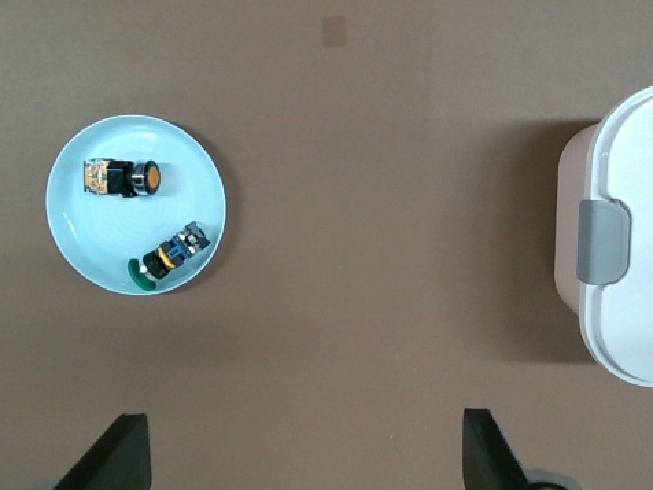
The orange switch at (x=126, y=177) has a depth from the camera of 52.8 centimeters.
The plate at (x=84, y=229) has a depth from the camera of 56.9 centimeters.
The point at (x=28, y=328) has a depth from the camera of 59.1 centimeters.
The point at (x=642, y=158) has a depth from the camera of 38.4 centimeters.
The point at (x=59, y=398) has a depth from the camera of 60.2 centimeters.
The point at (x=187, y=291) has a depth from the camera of 57.5 centimeters.
